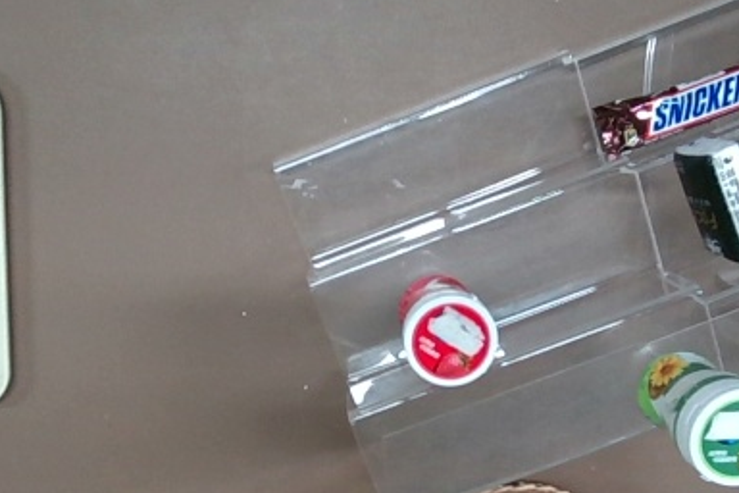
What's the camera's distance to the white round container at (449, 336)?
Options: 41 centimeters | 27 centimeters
41 centimeters
